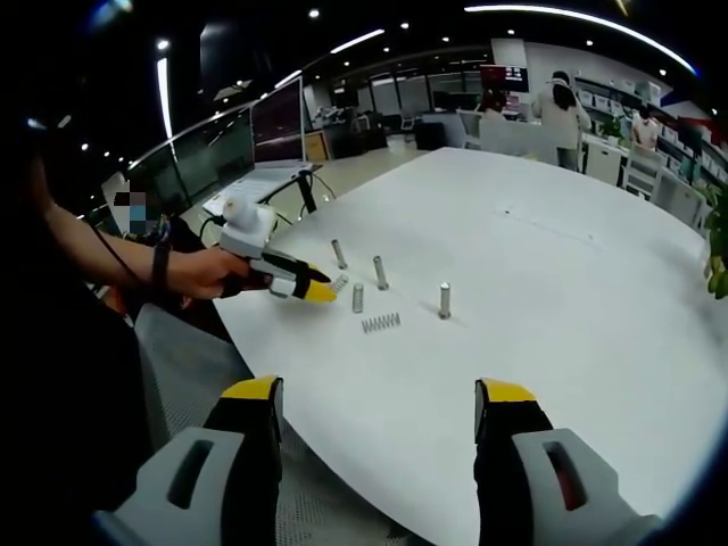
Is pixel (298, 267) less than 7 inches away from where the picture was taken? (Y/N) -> N.
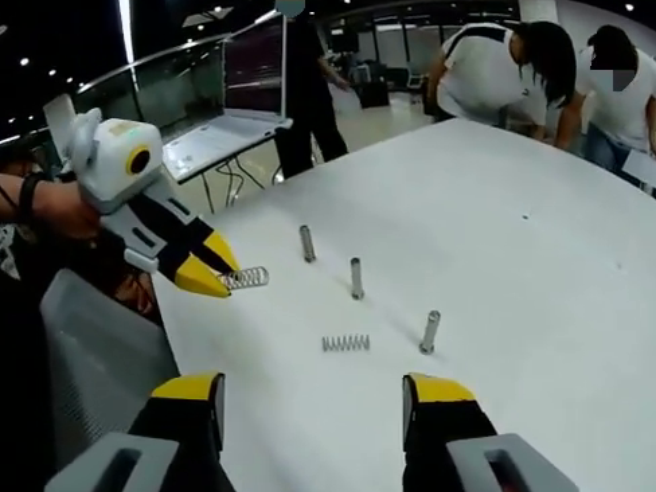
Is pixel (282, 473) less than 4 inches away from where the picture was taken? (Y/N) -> N.
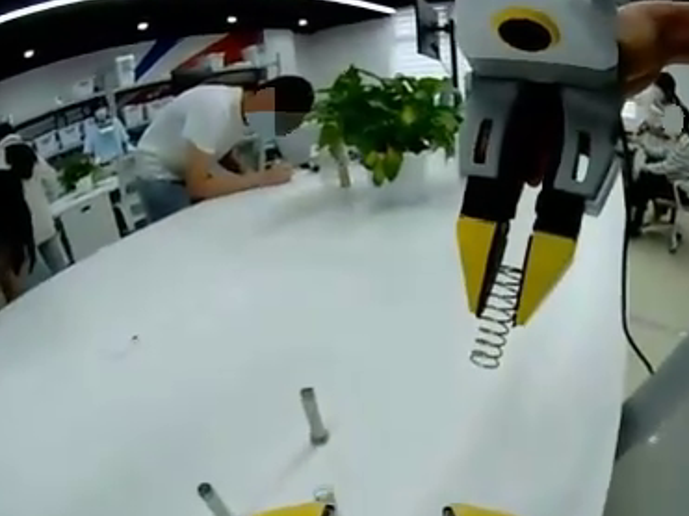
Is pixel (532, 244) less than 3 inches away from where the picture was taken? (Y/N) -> N.
